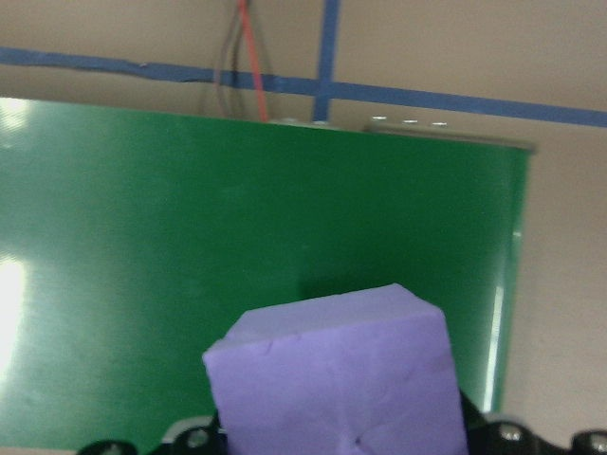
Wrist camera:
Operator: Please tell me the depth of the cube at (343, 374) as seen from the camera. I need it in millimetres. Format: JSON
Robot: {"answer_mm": 117}
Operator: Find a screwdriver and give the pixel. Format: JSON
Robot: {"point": null}
